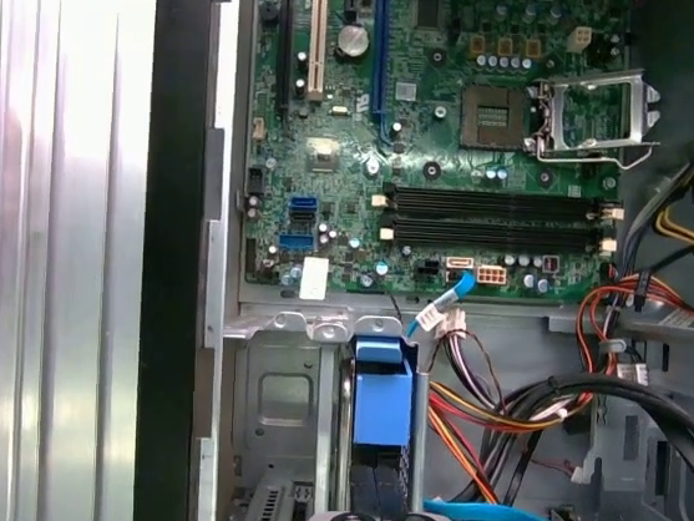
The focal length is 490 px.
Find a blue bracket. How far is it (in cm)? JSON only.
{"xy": [385, 378], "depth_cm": 18.4}
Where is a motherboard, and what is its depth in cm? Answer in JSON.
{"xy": [440, 135], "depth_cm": 32.2}
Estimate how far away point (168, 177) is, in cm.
16.5
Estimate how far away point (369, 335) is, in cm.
18.5
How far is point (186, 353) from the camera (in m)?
0.17
